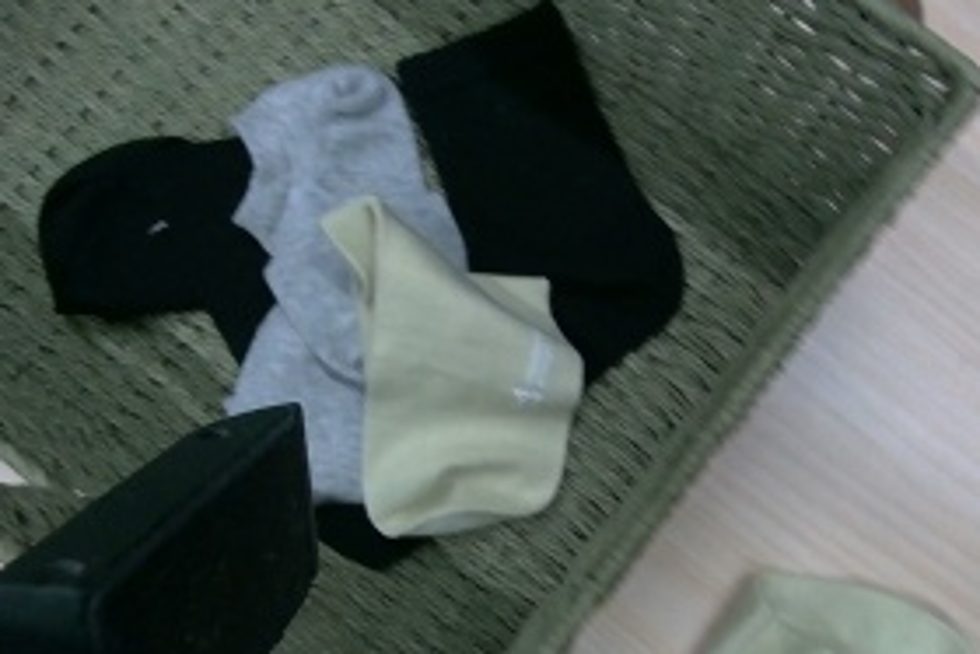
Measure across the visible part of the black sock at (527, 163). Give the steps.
True size ≈ 14.9 cm
Opposite edges: (463, 38), (625, 352)
Size in the image = √((625 − 463)² + (352 − 38)²) = 353 px
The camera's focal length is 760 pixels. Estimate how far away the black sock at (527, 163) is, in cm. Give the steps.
Depth = focal length × true size / size in the image = 760 × 14.9 / 353 = 32.1 cm
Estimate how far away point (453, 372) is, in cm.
27.8
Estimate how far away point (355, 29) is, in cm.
33.1
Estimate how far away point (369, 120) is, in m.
0.311
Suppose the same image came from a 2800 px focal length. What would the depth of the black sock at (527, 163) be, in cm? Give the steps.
Depth = focal length × true size / size in the image = 2800 × 14.9 / 353 = 118.2 cm
